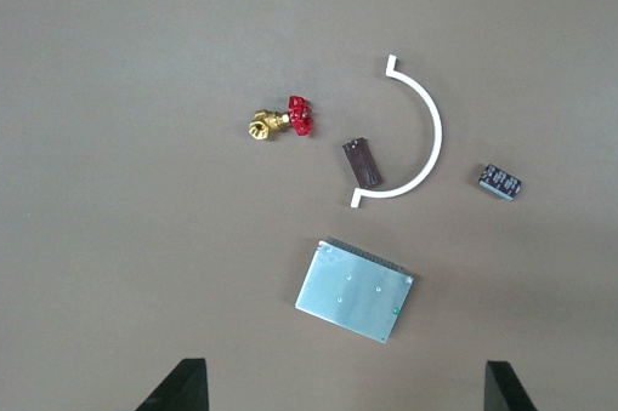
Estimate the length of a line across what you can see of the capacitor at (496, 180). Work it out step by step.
Real span ≈ 5.2 cm
Edge pixels: (481, 172), (517, 192)
Span in pixels = √((517 - 481)² + (192 - 172)²) = 41 px
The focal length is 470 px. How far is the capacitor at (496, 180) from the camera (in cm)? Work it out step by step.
Distance from the camera = focal length · real span / span in pixels = 470 · 5.2 / 41 = 59.6 cm
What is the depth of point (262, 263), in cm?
65.3
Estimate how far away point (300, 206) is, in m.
0.639
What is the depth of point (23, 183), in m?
0.652
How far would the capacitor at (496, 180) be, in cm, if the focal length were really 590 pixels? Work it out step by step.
Distance from the camera = focal length · real span / span in pixels = 590 · 5.2 / 41 = 74.8 cm
